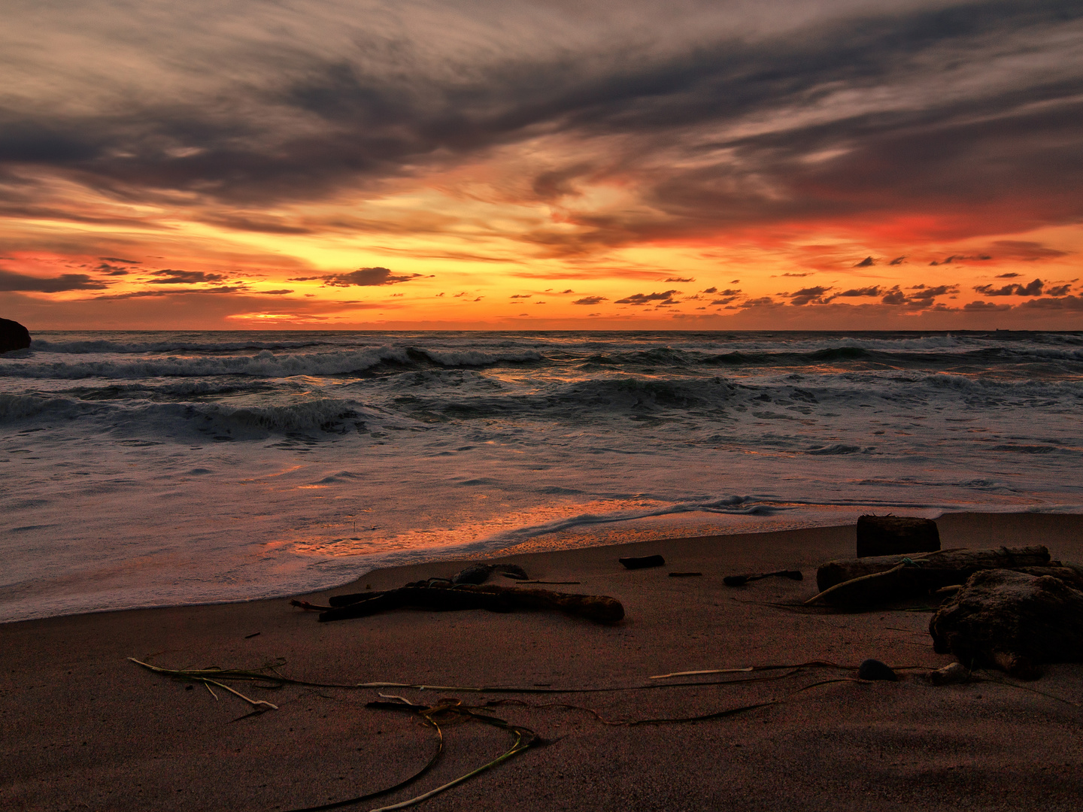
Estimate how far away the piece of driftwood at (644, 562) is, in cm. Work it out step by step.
Edges: (620, 563), (664, 559)
True size: about 27.6 cm
Apparent size = sqrt((664 - 620)^2 + (563 - 559)^2) = 44 px
Focal length: about 690 px
Depth = focal length * true size / apparent size = 690 * 27.6 / 44 = 432.8 cm
